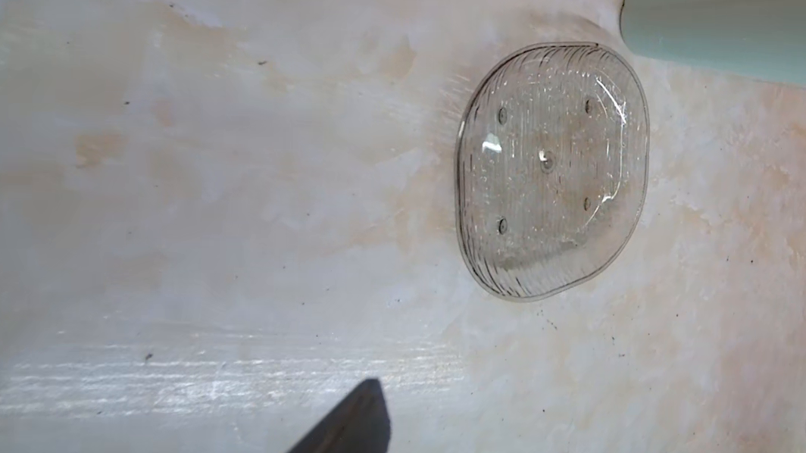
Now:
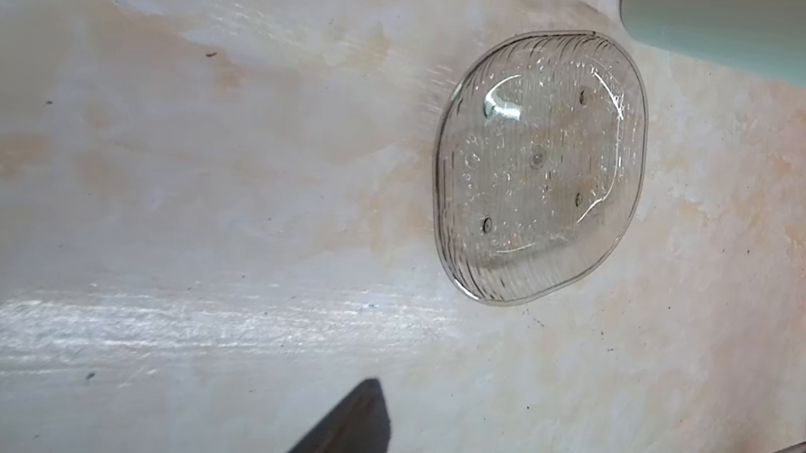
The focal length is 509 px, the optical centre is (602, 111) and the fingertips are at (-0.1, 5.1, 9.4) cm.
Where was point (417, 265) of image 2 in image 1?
[439, 262]
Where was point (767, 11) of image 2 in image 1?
[752, 14]
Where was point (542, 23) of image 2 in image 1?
[549, 37]
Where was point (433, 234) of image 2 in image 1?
[454, 233]
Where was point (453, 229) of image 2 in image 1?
[472, 228]
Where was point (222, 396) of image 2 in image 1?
[262, 381]
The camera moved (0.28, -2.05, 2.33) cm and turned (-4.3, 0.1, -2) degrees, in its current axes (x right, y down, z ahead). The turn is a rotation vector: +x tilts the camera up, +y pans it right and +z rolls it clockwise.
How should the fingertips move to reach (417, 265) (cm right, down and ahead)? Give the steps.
In image 1: (439, 262)
Lens distortion: small
Without the rotation = (439, 262) rotated by (4.3, -0.1, 2) degrees = (437, 216)
Parallax in y = 216 - 265 = -49 px
Pixels from centre = 216 - 111 = 105 px
Depth = (focal length * move down - pixels from centre * move ahead) / parallax = (509 * (-2.05) - 105 * 2.33) / (-49) = (-1043.45 - 244.65) / (-49) = -1288.1 / (-49) = 26.3 cm
Right of the camera: about -9.6 cm
Down from the camera: about 7.5 cm
From the fingertips = (right, down, depth) - fingertips = (-9.6, 7.5, 26.3) - (-0.1, 5.1, 9.4) = (-9.5, 2.4, 16.9) cm
Would closing now pinch that exact spot? no
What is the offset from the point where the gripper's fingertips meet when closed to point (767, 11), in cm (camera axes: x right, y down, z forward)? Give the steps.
In image 1: (752, 14)
Lens distortion: small
Without the rotation = (752, 14) rotated by (4.3, -0.1, 2) degrees = (758, -21)
Parallax in y = -21 - 11 = -32 px
Pixels from centre = -21 - 111 = -132 px
Depth = (focal length * move down - pixels from centre * move ahead) / parallax = (509 * (-2.05) - (-132) * 2.33) / (-32) = (-1043.45 - (-307.56)) / (-32) = -735.89 / (-32) = 23.0 cm
Right of the camera: about 7.4 cm
Down from the camera: about -4.2 cm
From the fingertips = (right, down, depth) - fingertips = (7.4, -4.2, 23.0) - (-0.1, 5.1, 9.4) = (7.5, -9.3, 13.6) cm
Would closing now pinch that exact spot? no
